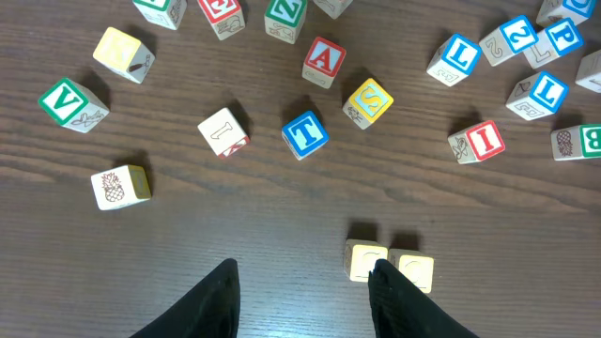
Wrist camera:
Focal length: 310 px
Prompt: What width must the gripper clear to close on the yellow block @ column 117, row 47? Round it.
Response: 1 in

Prompt: Estimate how far from the lens the pale block @ column 363, row 252 is. Round it.
Response: 10 in

Prompt: Depth to the yellow block @ column 117, row 47, please. Round it.
Response: 10 in

